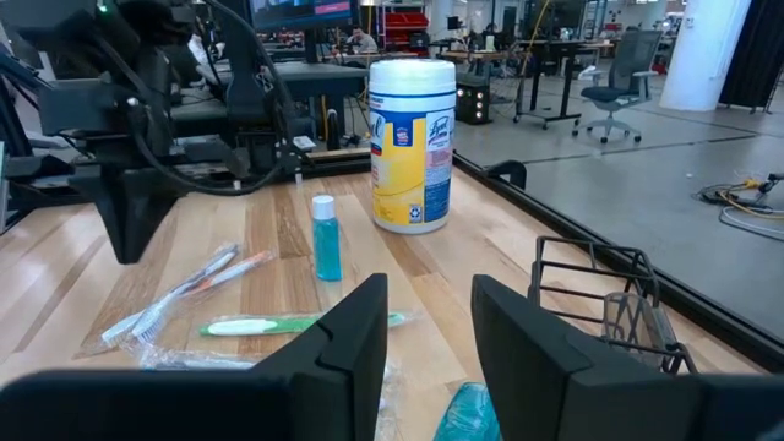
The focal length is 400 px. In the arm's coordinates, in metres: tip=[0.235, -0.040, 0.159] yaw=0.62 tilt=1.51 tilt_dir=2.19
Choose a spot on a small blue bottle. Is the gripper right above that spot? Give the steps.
Small blue bottle: pixel (324, 239)
Going straight down, the gripper lands: below the image
Error right in the image ≈ -0.085 m
Error up in the image ≈ 0.284 m
Image right, in the arm's axes = (cos(yaw), sin(yaw)) = (cos(0.62), sin(0.62)) = (0.814, 0.581)
Image up, in the arm's axes = (-sin(yaw), cos(yaw)) = (-0.581, 0.814)
Move = error right × image right + error up × image up = -0.085 × (0.814, 0.581) + 0.284 × (-0.581, 0.814) = (-0.234, 0.182) m
Goal = tip + move = (0.235, -0.040) + (-0.234, 0.182) = (0.001, 0.142) m
Length of the move = √((-0.234)² + 0.182²) = 0.296 m
Lined up (within 0.02 m)? 0.296 ≥ 0.02, so no
